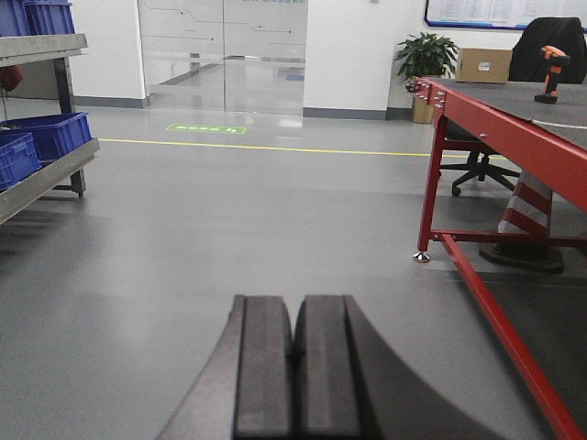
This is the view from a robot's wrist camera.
**Question:** I'm checking: the table located at (500, 137) further than 0.54m from the camera?
A: Yes B: No
**Answer:** A

**Question:** camera to point (97, 323) distance pls
A: 4.66m B: 1.60m C: 2.73m
**Answer:** B

**Question:** Is point (56, 193) more distant from the camera than 5.6m?
A: No B: Yes
**Answer:** A

**Question:** Depth estimate for point (50, 418), please.
A: 2.57m B: 0.58m C: 1.22m
**Answer:** C

**Question:** the depth at point (173, 236)?
A: 2.24m B: 10.62m C: 23.14m D: 4.87m
**Answer:** A

